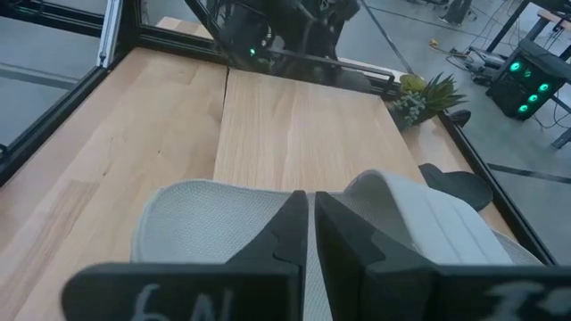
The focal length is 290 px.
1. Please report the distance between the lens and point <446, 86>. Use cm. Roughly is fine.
59cm
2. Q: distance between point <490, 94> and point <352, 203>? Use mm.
3904mm
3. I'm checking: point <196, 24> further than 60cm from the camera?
yes
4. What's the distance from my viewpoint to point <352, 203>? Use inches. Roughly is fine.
7in
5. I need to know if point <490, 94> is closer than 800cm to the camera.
yes
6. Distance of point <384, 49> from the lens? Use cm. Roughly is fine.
335cm
